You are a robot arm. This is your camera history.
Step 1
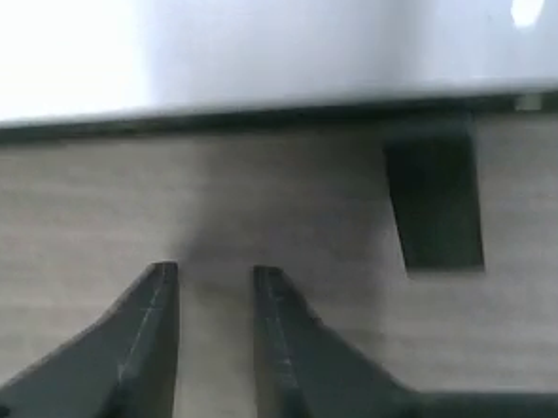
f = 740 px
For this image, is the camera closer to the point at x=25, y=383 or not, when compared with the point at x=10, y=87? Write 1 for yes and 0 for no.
1
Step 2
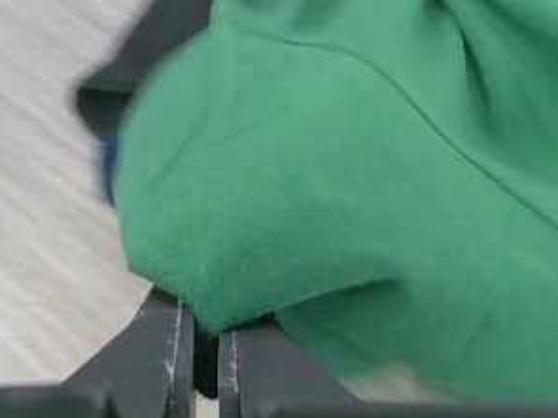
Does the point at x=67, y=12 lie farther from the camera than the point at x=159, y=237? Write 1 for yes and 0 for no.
1
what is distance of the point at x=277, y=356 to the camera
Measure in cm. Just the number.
9.6
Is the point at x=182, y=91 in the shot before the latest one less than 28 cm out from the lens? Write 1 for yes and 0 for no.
1
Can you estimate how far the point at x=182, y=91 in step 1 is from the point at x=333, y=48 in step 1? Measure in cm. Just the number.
2.7
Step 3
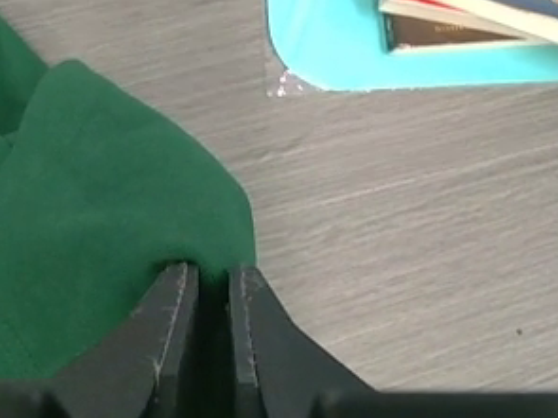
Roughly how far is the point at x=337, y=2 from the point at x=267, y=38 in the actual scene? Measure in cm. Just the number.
4.1
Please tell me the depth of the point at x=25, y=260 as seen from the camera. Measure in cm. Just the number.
16.5
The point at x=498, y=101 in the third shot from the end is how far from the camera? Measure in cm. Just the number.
13.7
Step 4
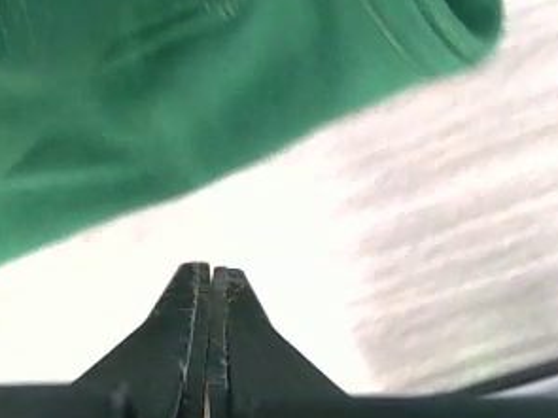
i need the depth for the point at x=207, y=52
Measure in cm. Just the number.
14.2
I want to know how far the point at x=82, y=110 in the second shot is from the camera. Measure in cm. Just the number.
43.0
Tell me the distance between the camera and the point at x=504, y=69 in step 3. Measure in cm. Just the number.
39.6
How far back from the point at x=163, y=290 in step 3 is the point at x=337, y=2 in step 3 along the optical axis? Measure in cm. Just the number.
25.6
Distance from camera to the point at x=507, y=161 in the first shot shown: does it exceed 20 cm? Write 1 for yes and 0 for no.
0
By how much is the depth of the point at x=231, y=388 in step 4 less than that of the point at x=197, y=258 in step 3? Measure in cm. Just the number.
5.6
